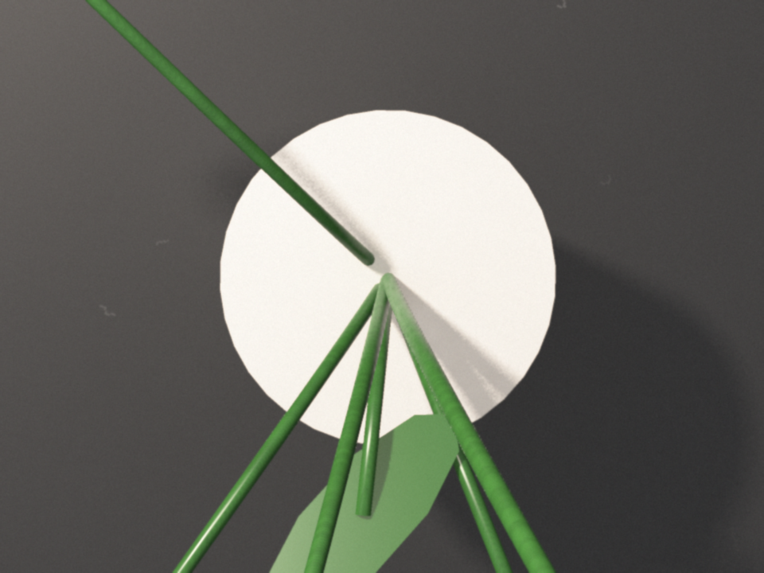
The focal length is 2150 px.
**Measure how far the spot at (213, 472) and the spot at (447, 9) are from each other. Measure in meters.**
0.164

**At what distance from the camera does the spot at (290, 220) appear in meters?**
0.598

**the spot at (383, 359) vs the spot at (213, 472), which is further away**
spot at (213, 472)

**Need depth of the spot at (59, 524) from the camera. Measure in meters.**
0.684

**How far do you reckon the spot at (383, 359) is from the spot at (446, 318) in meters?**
0.049

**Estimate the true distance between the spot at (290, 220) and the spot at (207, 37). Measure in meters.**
0.107

